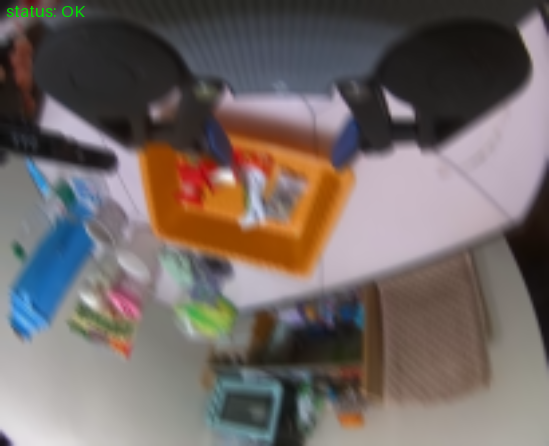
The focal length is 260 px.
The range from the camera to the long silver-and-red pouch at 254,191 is 36.3 cm.
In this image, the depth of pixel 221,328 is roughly 63.4 cm.
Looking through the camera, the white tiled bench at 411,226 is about 39.0 cm away.
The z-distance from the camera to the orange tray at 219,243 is 42.0 cm.
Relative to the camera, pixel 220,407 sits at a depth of 107.1 cm.
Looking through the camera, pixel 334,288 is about 54.6 cm away.
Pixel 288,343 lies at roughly 128.5 cm from the camera.
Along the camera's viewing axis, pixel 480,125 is 24.7 cm out.
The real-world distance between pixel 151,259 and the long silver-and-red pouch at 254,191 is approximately 28.4 cm.
